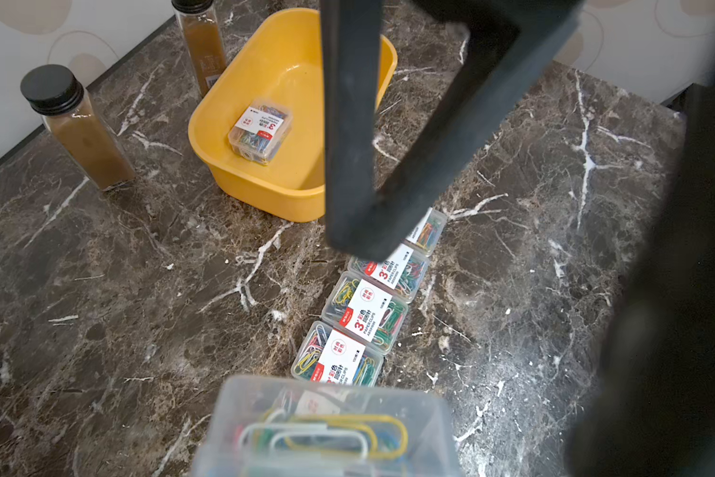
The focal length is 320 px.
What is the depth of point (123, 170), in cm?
34.8
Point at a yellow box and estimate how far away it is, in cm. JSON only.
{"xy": [275, 69], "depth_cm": 41.4}
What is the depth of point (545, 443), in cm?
28.1
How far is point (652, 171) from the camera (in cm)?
40.3
